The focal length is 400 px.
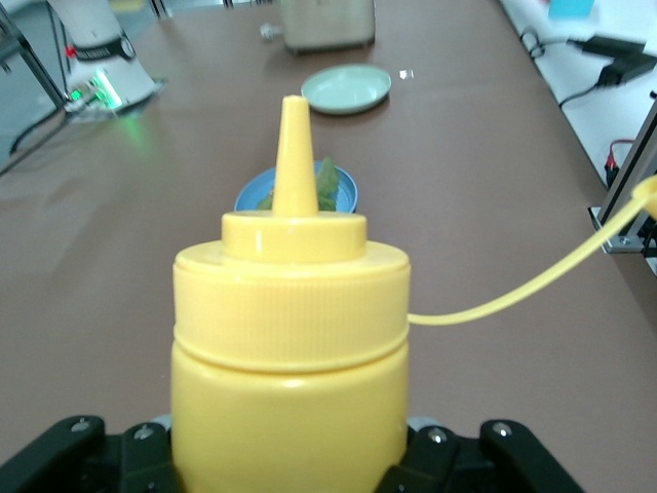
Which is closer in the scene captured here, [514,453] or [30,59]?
[514,453]

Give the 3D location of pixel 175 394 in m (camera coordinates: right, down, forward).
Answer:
(-0.036, 0.034, 0.092)

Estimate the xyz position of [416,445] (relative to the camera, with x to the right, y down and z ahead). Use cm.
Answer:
(2.3, 5.3, 10.7)

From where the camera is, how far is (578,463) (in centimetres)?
36.3

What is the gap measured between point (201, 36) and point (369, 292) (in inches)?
58.15

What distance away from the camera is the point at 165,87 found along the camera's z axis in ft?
3.46

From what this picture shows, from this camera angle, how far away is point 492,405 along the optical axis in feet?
1.34

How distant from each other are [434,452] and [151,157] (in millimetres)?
859

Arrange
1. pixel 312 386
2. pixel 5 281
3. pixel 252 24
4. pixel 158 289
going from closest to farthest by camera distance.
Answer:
pixel 312 386, pixel 158 289, pixel 5 281, pixel 252 24

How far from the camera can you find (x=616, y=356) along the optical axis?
425mm

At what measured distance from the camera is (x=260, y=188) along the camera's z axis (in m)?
0.68

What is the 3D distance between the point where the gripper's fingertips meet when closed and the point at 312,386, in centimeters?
9.0

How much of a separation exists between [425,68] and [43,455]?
1.01m

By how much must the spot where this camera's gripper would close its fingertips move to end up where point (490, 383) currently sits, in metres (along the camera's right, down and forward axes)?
(0.181, 0.085, 0.259)

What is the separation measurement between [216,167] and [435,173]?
0.41m

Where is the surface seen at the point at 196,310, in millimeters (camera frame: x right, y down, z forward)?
(-28, 13, 83)

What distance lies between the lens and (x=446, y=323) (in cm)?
47.8

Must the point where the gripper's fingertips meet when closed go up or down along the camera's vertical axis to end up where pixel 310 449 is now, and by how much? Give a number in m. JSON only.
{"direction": "up", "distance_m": 0.019}

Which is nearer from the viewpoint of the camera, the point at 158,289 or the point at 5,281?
the point at 158,289

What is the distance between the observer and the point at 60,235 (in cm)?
68.5

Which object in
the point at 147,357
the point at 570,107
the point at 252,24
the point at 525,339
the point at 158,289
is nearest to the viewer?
the point at 525,339

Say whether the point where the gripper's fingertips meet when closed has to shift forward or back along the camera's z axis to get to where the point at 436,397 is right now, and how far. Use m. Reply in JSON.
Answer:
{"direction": "forward", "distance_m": 0.256}

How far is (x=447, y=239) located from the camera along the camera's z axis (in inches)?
22.40

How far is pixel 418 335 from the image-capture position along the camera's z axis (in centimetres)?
47.2

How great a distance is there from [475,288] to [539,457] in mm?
434

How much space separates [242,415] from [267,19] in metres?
1.50

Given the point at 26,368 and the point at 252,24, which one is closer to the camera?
the point at 26,368
